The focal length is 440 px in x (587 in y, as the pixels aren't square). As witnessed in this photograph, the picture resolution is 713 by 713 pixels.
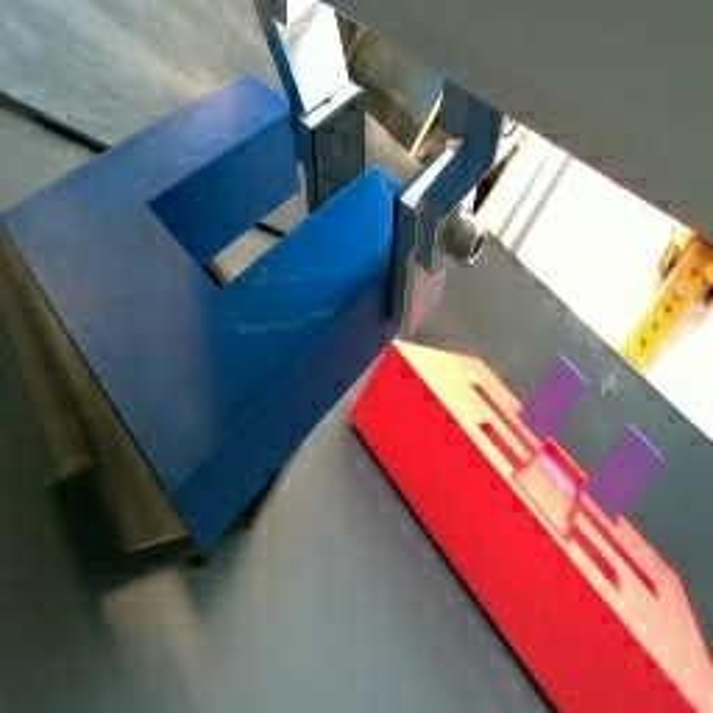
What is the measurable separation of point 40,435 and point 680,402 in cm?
61.5

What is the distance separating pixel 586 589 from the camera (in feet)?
0.72

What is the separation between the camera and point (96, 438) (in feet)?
0.48

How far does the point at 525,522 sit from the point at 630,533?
211mm

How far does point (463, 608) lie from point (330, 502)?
8.9cm

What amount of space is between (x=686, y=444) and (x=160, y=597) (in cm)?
52.0

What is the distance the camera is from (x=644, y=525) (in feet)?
1.49

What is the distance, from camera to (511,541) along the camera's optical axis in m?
0.24

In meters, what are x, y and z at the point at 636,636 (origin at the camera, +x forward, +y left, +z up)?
(0.208, -0.139, -0.102)

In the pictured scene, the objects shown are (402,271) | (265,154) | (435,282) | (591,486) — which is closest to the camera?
(402,271)

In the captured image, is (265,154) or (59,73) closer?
(265,154)

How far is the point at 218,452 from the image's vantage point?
14.8cm

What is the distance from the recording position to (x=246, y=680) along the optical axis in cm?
13.4

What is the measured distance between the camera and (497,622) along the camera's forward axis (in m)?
0.24

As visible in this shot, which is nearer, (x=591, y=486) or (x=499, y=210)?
(x=591, y=486)

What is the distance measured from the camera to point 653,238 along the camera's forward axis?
0.56 meters

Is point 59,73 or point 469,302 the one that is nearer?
point 59,73

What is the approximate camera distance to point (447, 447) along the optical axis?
0.26 meters

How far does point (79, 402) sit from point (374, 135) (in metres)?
0.59

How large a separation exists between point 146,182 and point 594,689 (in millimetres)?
292

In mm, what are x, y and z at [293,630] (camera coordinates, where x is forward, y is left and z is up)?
(157, 20, -75)

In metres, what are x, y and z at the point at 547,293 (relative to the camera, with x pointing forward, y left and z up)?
(0.533, -0.245, 0.057)

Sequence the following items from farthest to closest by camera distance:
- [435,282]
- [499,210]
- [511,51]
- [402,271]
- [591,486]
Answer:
[499,210] > [591,486] > [435,282] > [402,271] > [511,51]
